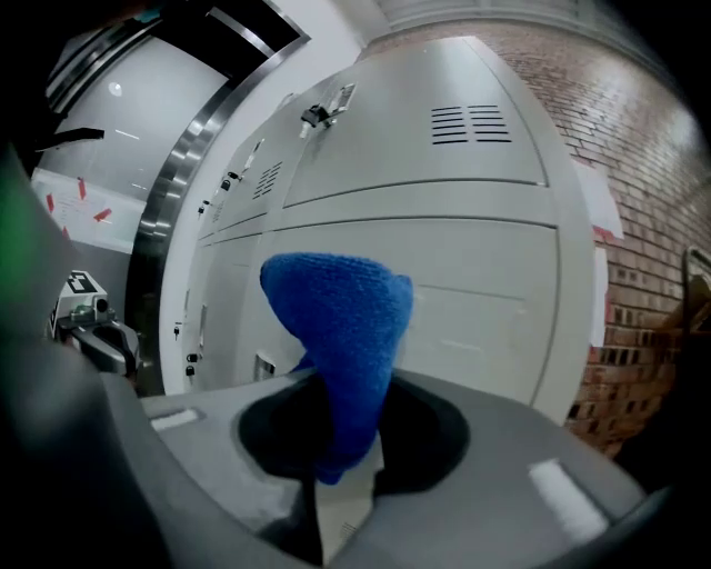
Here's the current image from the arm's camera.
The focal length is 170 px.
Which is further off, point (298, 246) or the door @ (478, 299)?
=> Point (298, 246).
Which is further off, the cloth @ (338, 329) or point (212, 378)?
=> Point (212, 378).
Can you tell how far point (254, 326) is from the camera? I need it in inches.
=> ~7.5 inches.
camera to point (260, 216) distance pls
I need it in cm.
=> ~22.9 centimetres.
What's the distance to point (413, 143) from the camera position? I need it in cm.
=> ~12.5 centimetres.
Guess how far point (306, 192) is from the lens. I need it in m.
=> ~0.183 metres.
